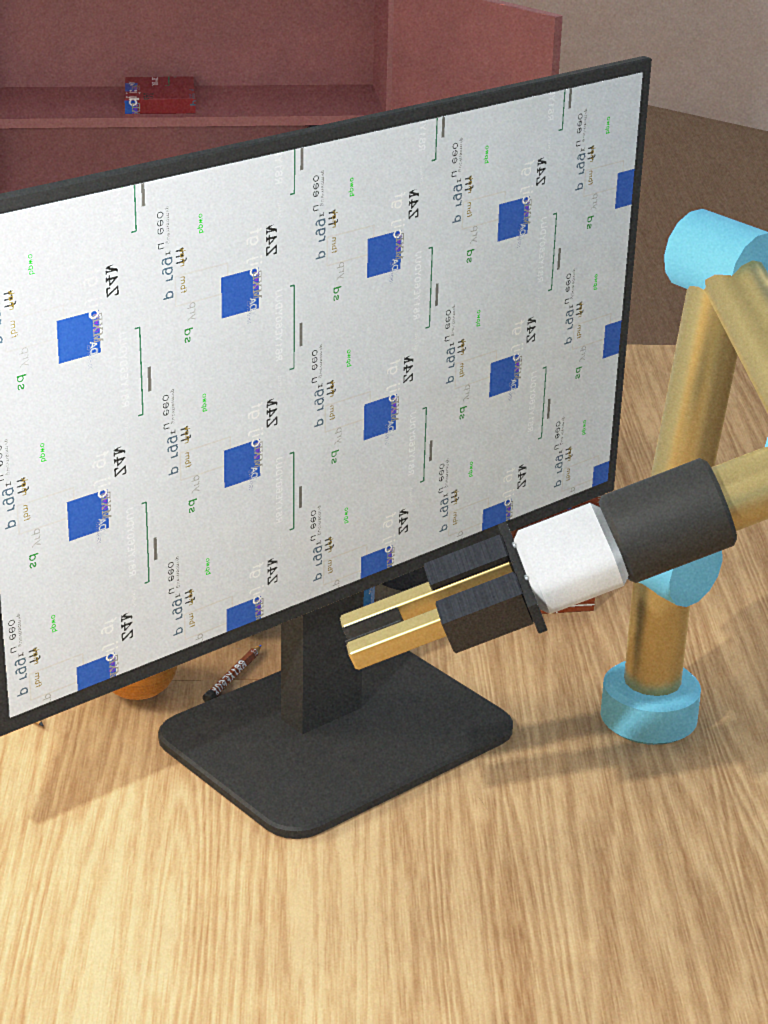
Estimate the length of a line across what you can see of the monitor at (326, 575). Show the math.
Real span ~ 46.5 cm
Opposite edges: (326, 124), (326, 829)
Span in the image = 829 - 124 = 705 px
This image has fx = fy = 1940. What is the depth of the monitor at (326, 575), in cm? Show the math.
Distance from the camera = focal length * real span / span in the image = 1940 * 46.5 / 705 = 128.0 cm
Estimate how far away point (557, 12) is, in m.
5.417
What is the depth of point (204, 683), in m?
1.466
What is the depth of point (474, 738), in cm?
139.1
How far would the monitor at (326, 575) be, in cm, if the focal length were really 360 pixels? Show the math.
Distance from the camera = focal length * real span / span in the image = 360 * 46.5 / 705 = 23.7 cm
